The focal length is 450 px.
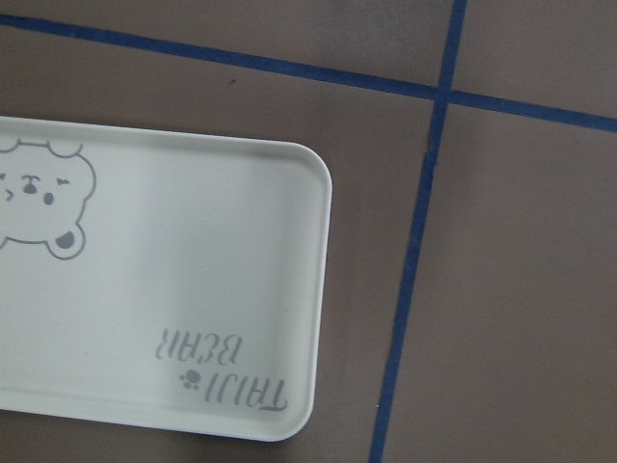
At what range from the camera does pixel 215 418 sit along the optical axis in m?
0.345

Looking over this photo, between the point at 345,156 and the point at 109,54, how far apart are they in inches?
7.84

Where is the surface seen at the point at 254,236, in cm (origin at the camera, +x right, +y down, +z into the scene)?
(-4.3, 0.5, 34.2)

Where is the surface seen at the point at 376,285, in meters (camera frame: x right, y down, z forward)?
(0.051, 0.043, 0.342)

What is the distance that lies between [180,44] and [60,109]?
10.7 cm

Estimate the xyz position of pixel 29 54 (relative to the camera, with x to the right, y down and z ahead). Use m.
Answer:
(-0.219, -0.137, 0.346)

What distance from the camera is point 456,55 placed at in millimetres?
337

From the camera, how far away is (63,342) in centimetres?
34.8

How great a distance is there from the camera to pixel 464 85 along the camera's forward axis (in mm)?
337

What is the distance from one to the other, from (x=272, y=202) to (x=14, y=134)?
0.208 m

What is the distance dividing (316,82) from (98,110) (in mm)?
170

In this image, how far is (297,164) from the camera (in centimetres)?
33.9

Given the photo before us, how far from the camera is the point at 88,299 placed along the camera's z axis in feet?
1.140

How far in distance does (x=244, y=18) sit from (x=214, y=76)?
1.95 inches

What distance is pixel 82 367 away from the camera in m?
0.348

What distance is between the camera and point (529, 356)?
340mm

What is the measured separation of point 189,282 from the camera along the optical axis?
0.345 m

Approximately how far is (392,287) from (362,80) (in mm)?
160
